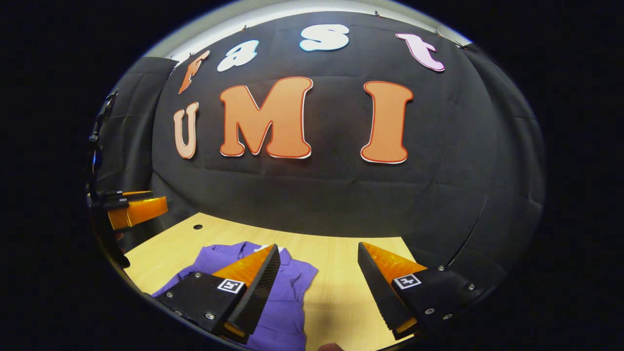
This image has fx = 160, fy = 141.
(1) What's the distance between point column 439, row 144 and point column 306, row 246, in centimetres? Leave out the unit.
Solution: 66
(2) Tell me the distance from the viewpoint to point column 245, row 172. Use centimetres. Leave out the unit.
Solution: 55
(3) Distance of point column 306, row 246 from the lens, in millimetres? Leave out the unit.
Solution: 559
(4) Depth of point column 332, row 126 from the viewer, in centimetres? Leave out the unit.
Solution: 43
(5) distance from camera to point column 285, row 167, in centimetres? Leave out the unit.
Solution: 51
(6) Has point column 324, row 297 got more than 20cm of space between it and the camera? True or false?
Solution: True.
